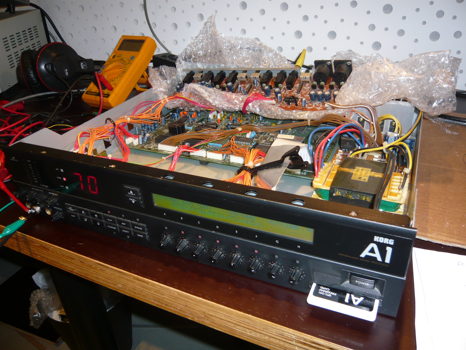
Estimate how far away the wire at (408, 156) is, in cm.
39.8
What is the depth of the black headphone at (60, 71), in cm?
86.2
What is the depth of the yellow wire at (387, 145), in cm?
43.8
